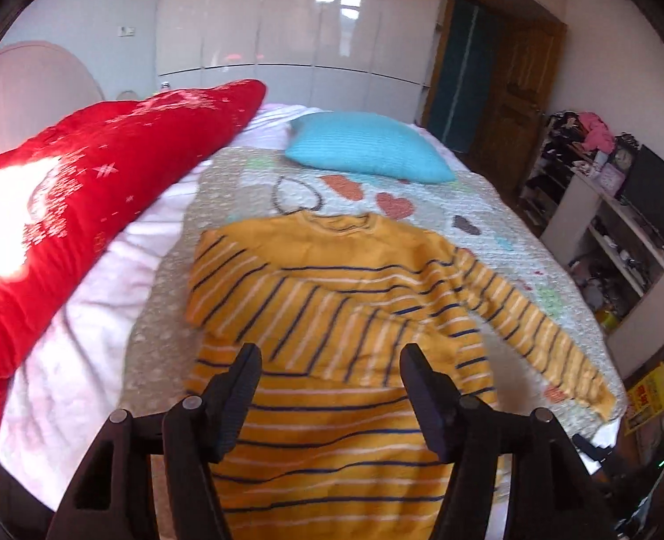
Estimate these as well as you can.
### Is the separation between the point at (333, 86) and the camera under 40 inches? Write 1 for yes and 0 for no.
0

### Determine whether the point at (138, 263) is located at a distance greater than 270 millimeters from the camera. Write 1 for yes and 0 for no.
1

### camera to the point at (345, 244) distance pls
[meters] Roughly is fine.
Approx. 0.43 meters.

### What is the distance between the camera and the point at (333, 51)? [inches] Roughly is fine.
Approx. 58 inches.

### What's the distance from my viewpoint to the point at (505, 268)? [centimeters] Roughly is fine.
Approx. 46 centimeters.

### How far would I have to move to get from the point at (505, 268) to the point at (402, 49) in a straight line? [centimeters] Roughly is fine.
Approx. 193 centimeters.

